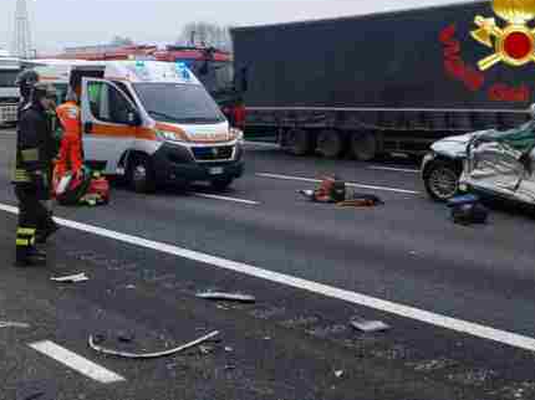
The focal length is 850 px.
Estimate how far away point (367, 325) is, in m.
5.984
